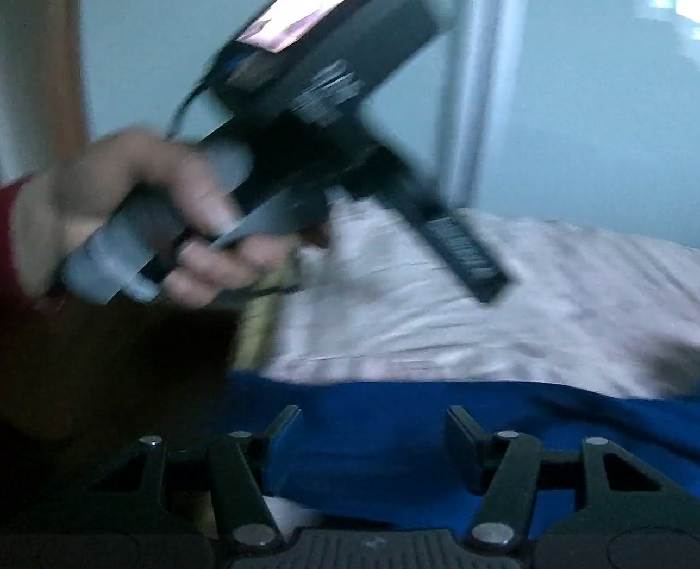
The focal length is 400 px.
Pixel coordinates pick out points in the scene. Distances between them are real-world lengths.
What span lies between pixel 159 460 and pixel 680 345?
401mm

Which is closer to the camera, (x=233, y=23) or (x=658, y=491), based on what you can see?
(x=658, y=491)

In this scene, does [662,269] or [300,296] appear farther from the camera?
[662,269]

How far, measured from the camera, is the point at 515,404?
22.6 cm

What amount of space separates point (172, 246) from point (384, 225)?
268 mm

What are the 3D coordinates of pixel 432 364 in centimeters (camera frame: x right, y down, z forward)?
(5.4, 5.2, 25.8)

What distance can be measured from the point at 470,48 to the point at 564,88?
190 millimetres

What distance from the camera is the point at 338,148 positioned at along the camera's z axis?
0.151 metres

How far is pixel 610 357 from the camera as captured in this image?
27.0cm

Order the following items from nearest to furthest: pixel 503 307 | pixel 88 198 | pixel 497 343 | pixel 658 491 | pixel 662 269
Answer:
1. pixel 658 491
2. pixel 88 198
3. pixel 497 343
4. pixel 503 307
5. pixel 662 269

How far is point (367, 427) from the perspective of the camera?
0.214 metres

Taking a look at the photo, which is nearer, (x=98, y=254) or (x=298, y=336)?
(x=98, y=254)

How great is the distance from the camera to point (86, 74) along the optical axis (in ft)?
2.129

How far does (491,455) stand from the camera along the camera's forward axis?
8.9 cm

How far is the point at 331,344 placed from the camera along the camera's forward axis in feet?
0.894

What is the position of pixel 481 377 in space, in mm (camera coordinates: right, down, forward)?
(86, 60, 250)

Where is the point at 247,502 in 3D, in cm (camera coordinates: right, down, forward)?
(-1.9, 3.9, 6.4)

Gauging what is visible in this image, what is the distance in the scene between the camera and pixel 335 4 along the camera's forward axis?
0.115 m

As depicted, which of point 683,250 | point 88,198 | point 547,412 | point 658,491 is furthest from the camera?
point 683,250

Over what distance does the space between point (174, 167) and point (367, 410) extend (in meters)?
0.161

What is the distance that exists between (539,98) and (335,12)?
0.665 metres

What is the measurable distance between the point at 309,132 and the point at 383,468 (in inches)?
6.38

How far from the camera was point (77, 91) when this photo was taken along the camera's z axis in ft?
2.181
